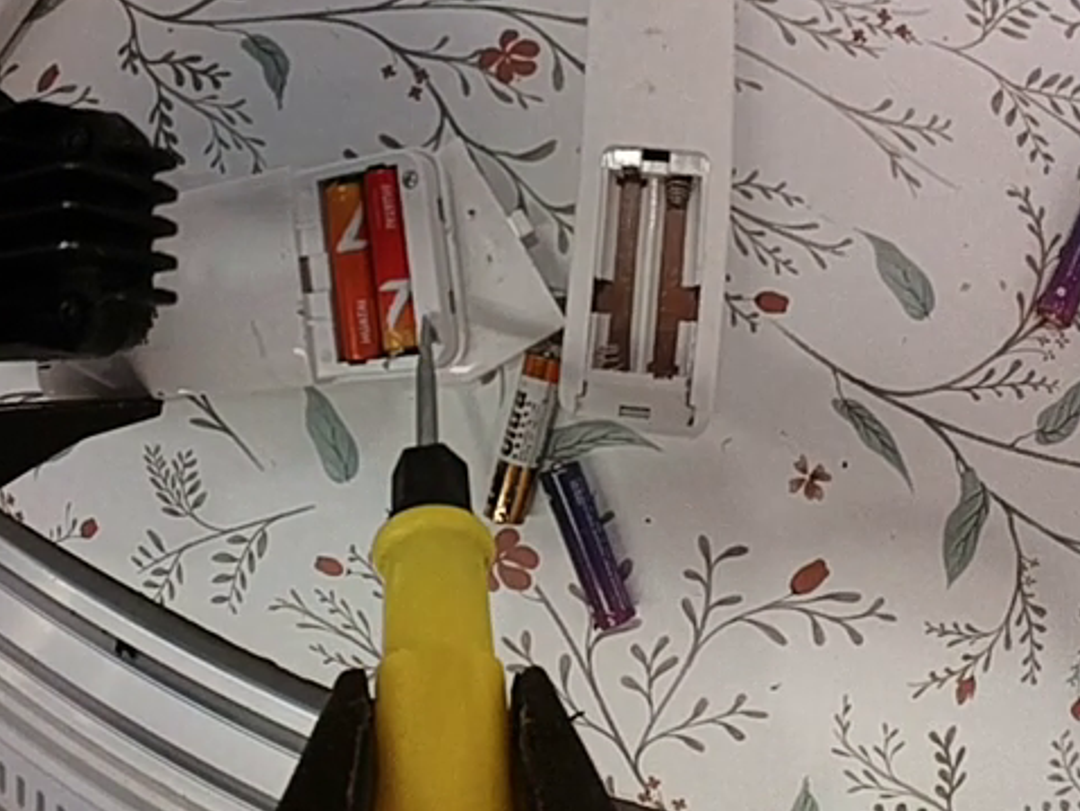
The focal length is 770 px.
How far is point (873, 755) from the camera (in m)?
0.162
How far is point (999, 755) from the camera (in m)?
0.150
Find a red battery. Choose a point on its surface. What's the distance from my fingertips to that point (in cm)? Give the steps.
Where the fingertips would meet: at (445, 700), depth ≈ 9.3 cm
Red battery: at (382, 186), depth ≈ 18.0 cm
Ahead = object depth − fingertip depth = 18.0 − 9.3 = 8.7 cm
Right of the fingertips ≈ -1.4 cm
Down from the fingertips ≈ -8.0 cm
Straight-line distance = √(ahead² + right² + down²) = √(8.7² + (-1.4)² + (-8.0)²) = 11.9 cm
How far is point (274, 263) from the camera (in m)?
0.189
